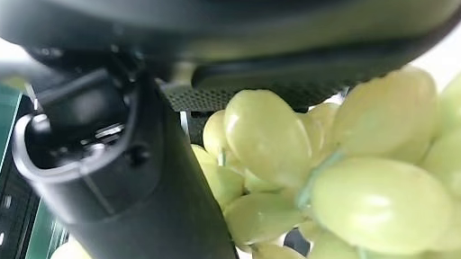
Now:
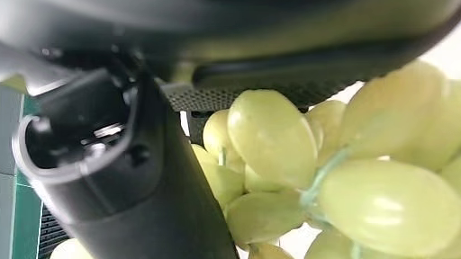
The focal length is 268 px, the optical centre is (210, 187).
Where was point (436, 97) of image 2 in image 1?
moved
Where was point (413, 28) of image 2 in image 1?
on the gripper
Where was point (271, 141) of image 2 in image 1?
moved
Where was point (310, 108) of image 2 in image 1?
on the gripper
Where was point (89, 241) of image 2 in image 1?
on the gripper
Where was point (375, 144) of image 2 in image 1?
moved
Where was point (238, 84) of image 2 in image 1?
on the gripper
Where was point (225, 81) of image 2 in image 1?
on the gripper
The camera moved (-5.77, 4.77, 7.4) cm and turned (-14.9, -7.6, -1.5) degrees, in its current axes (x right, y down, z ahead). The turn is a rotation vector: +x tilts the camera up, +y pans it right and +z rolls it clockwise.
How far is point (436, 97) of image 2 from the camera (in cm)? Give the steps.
Match in image 1: it moved, so can't triangulate
Depth ~ 6.6 cm
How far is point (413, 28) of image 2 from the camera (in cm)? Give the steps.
Match in image 1: it moves with the camera, so can't triangulate
Depth ~ 4.8 cm
